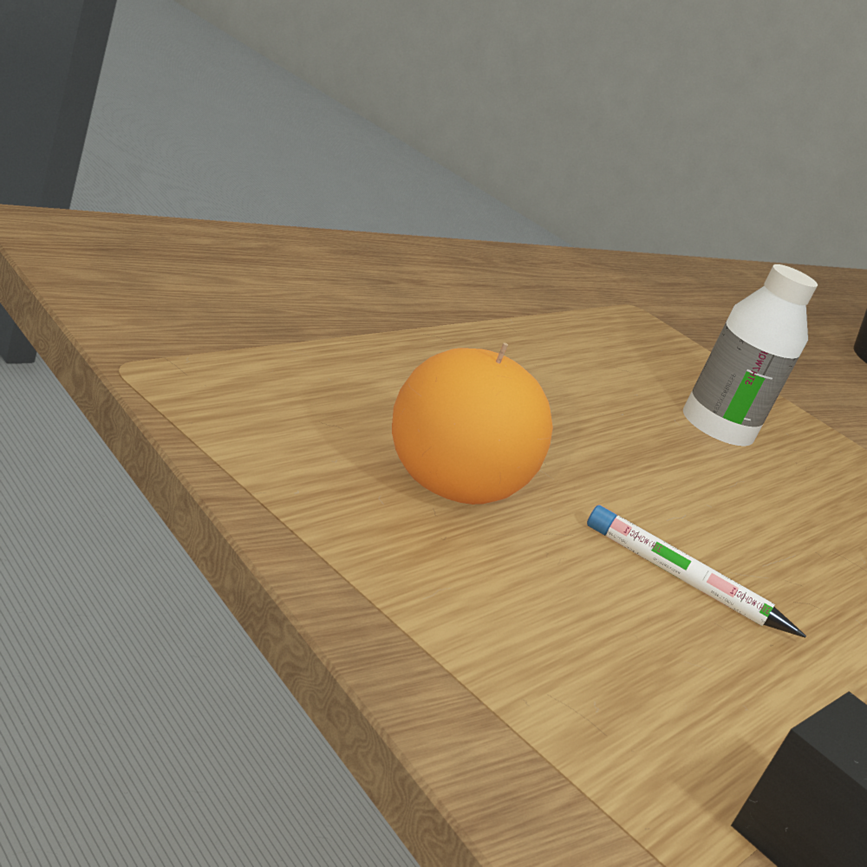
Question: If you stretched a string from the bottle @ x=752, y=359 straight to the marker @ x=690, y=570, how long would it be?
Answer: Around 21.2 cm

Question: The bottle @ x=752, y=359 further away than the marker @ x=690, y=570?
Answer: Yes

Question: Range to pixel x=211, y=198?
Answer: Around 289.7 cm

